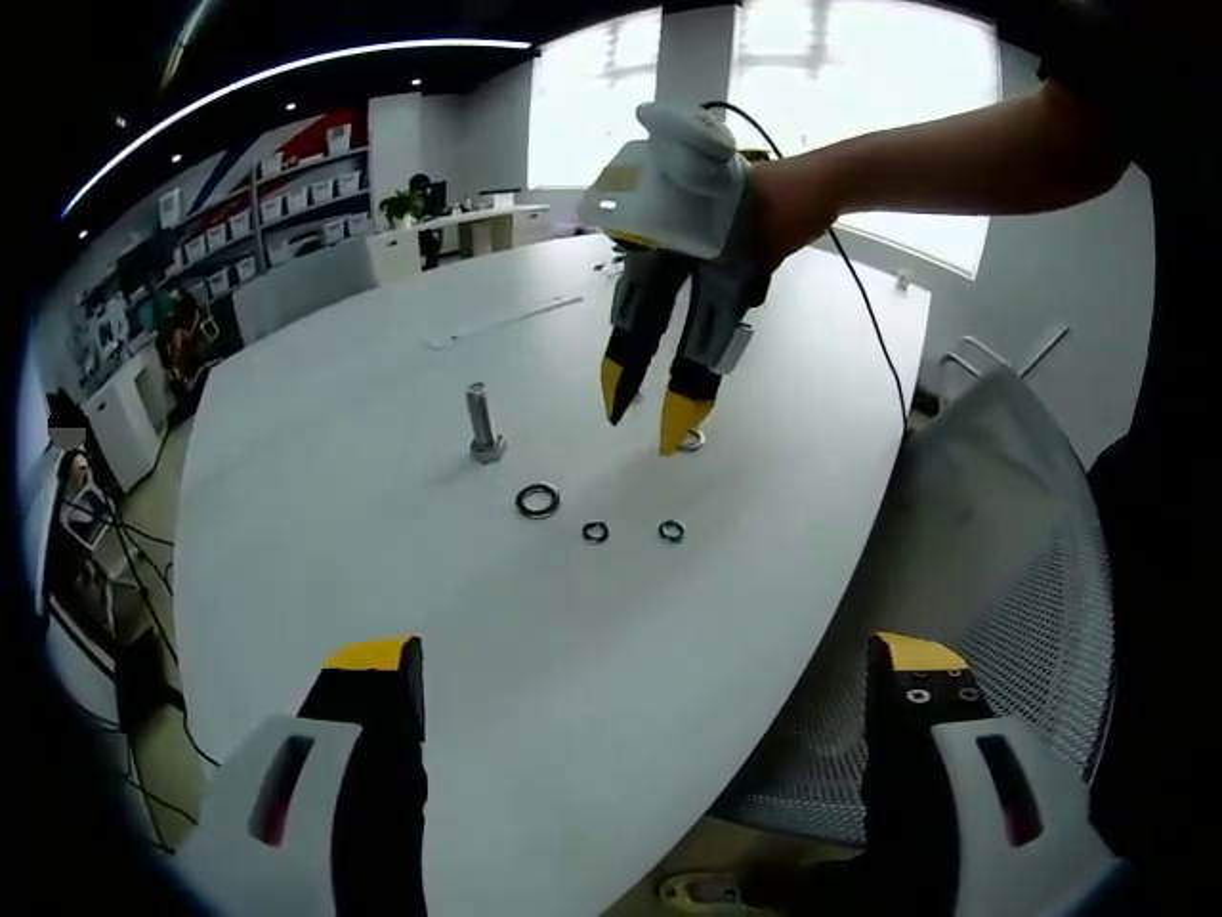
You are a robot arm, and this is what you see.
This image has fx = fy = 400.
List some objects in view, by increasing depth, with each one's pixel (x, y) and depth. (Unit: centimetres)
1. white desk: [610, 627], 22.5 cm
2. metal ring: [592, 532], 28.2 cm
3. silver metal bolt: [487, 447], 33.0 cm
4. white desk: [396, 255], 181.6 cm
5. green potted plant: [400, 205], 184.7 cm
6. black computer monitor: [436, 195], 218.3 cm

